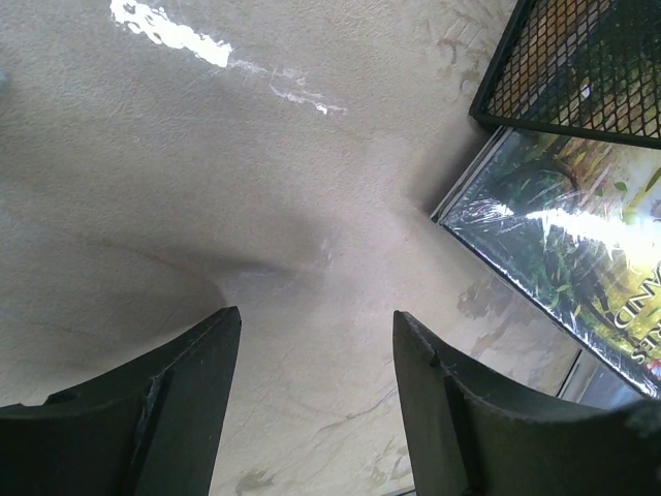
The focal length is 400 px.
**distance from camera to point (87, 174)?**
11.3 centimetres

**distance from point (172, 304) to point (87, 174)?**
5.1 centimetres

**Range to point (197, 63)?**
11.7 centimetres

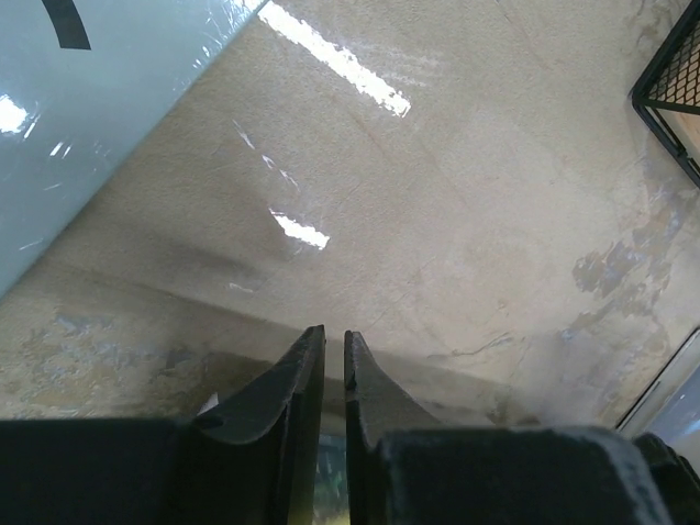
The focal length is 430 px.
**distance from camera to point (162, 366)?**
16.7 centimetres

**distance from point (521, 268) to point (641, 236)?**
10.5 centimetres

**Range to point (512, 376)?**
28.6 centimetres

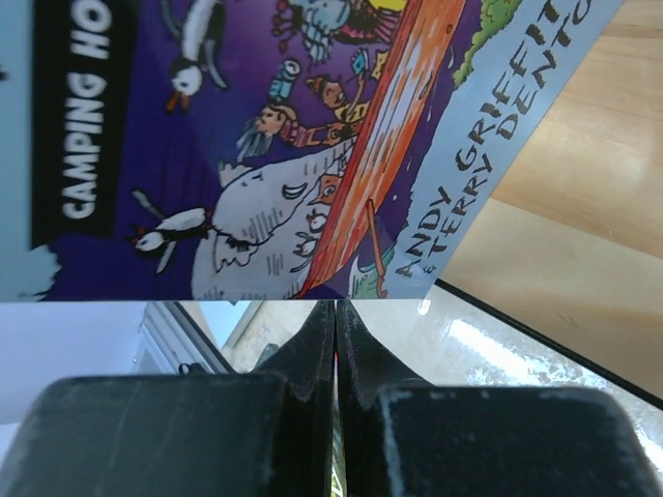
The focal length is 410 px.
**distance from camera to point (303, 113)?**
8.0 centimetres

**distance from point (632, 24) to point (61, 121)?**
15.6 centimetres

**Range to point (424, 223)?**
12.3 centimetres

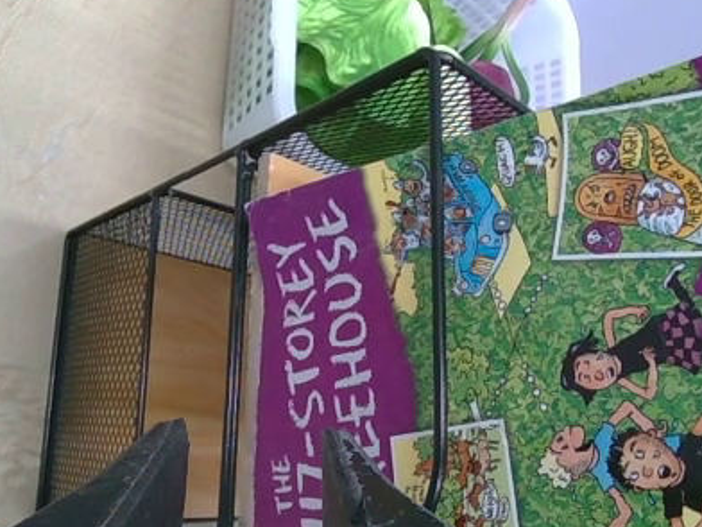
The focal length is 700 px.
**distance from camera to point (54, 196)?**
37.4 centimetres

**distance from point (79, 88) to point (38, 319)?**
13.7 centimetres

**Range to point (18, 13)?**
37.7 centimetres

